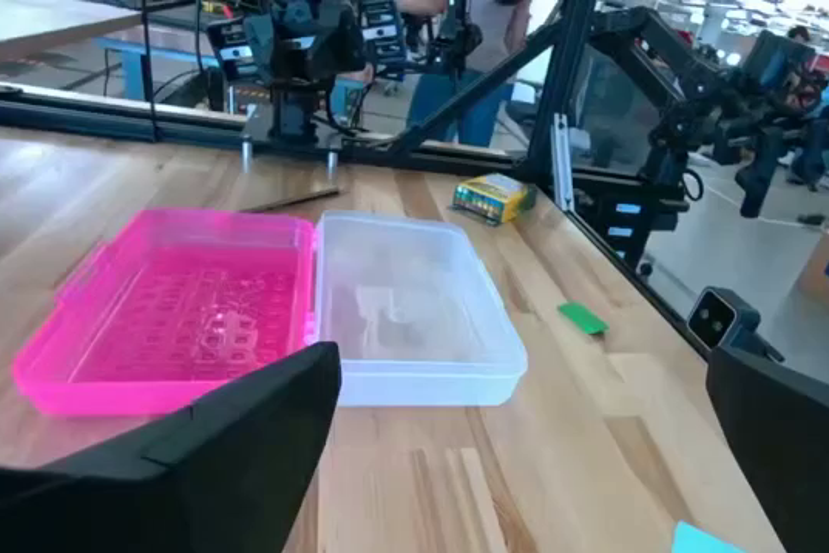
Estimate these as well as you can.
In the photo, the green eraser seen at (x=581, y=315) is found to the right of the gripper.
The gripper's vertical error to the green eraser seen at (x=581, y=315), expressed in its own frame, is 5 in down.
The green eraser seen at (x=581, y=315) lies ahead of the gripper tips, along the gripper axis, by 13 in.
